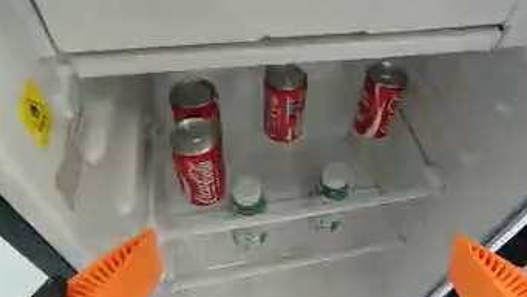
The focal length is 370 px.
Operator: Tell me the distance between the camera and the yellow sticker.
Robot: 21.4 cm
Operator: How long is the red can near <197, 150>?
Robot: 10.8 cm
Operator: Can you estimate how wide the red can near <197, 150> actually is?
Robot: 5.1 cm
Operator: How far away does the red can near <197, 150> sit from the point where this was shot?
Robot: 39.0 cm
Operator: How much is the distance from the yellow sticker near <36, 115> to the red can near <197, 150>?
Robot: 18.1 cm
